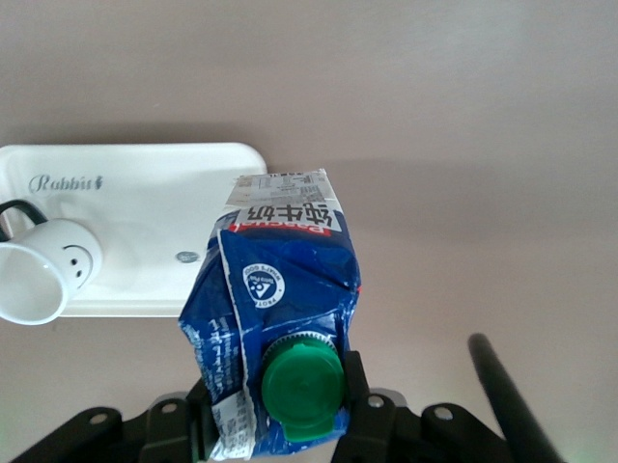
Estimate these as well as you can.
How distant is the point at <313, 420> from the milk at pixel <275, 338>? Approximately 31 mm
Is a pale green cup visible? No
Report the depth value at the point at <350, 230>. Approximately 449 mm
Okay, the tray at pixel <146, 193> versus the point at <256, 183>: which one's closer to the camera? The point at <256, 183>
